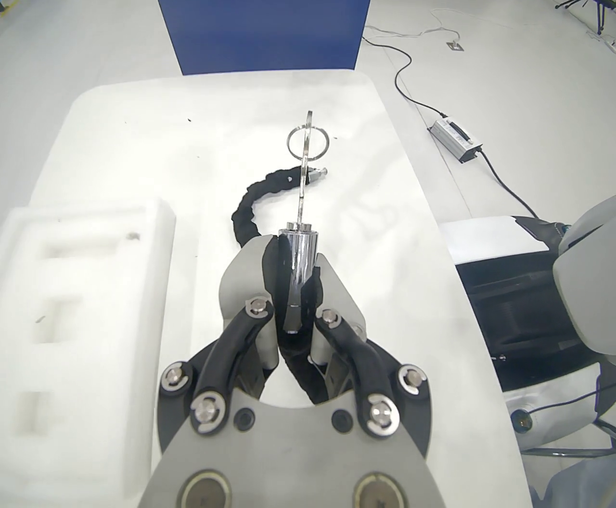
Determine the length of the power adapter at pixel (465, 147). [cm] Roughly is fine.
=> I'd put the power adapter at pixel (465, 147) at 29 cm.
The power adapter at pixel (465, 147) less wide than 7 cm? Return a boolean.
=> false
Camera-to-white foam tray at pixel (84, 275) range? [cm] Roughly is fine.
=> 25 cm, roughly.
